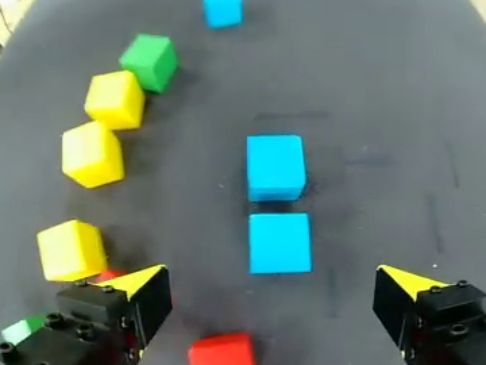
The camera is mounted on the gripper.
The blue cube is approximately 3.0 centimeters in width.
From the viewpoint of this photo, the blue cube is 13.9 centimeters away.
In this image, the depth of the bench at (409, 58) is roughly 23.8 centimeters.
